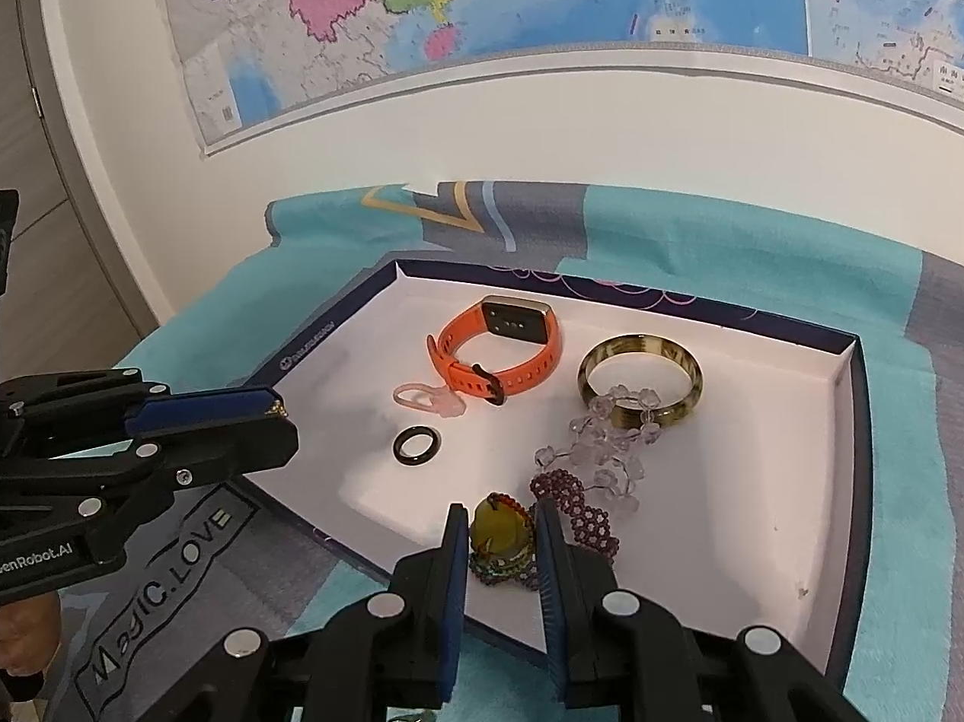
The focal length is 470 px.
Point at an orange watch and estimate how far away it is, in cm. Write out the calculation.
Location: (527, 320)
Edges: (446, 384), (553, 312)
Span in pixels = sqrt((553 - 446)^2 + (384 - 312)^2) = 129 px
Physical span ≈ 6.8 cm
Depth = focal length * physical span / span in pixels = 470 * 6.8 / 129 = 24.8 cm
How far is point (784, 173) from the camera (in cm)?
24.1
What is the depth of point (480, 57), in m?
0.294
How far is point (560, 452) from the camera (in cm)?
19.9
